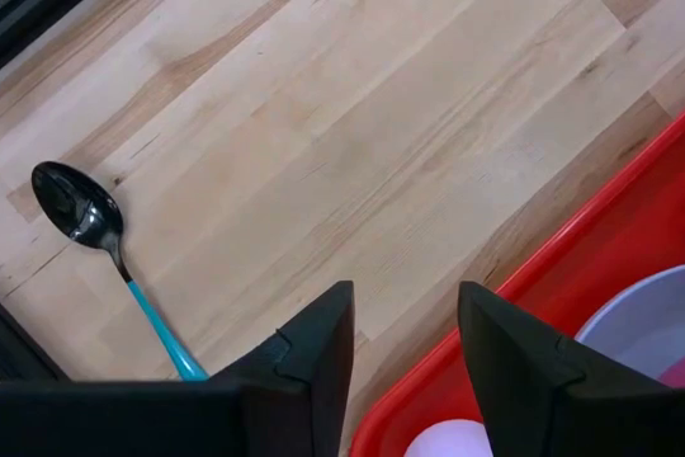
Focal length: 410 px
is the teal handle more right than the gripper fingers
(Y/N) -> N
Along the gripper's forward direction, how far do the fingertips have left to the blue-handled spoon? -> About 16.1 centimeters.
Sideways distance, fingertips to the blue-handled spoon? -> From here, 20.7 centimeters left.
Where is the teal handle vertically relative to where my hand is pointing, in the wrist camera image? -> Go 12.7 centimeters down.
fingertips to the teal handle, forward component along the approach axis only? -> That'd be 14.2 centimeters.
